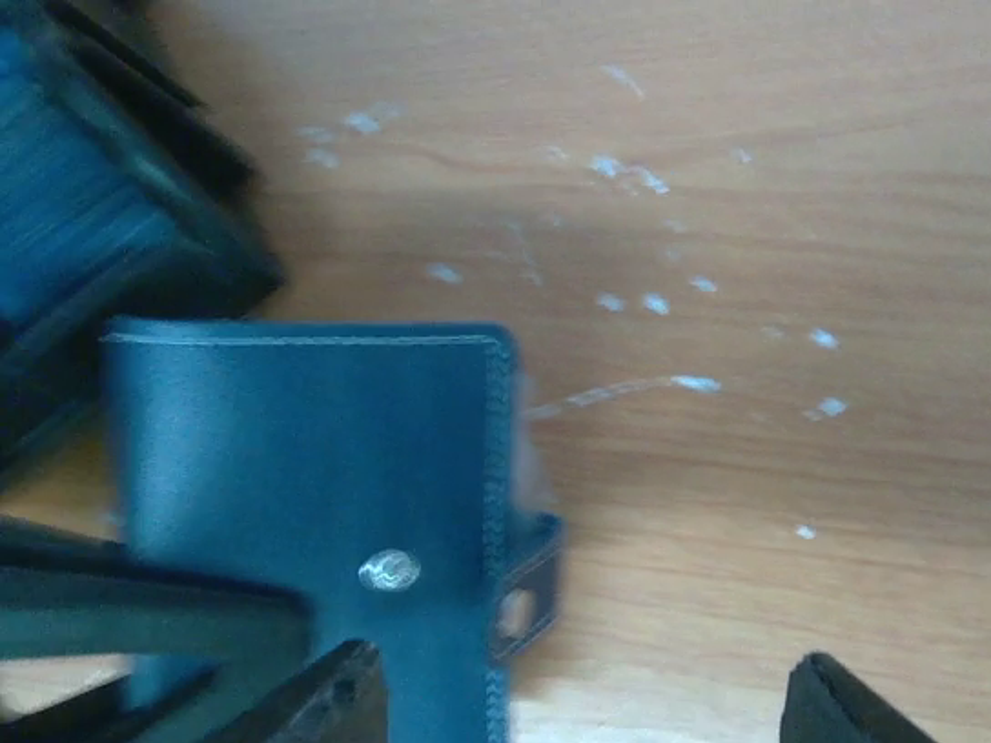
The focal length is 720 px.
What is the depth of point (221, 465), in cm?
13.1
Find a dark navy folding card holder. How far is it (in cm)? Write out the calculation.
Position in the image: (330, 463)
Edge pixels: (130, 553), (558, 560)
Span in the image = √((558 - 130)² + (560 - 553)²) = 428 px
True span ≈ 8.9 cm
Distance from the camera = focal length × true span / span in the image = 720 × 8.9 / 428 = 15.0 cm
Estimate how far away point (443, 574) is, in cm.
14.6
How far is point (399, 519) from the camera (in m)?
0.142
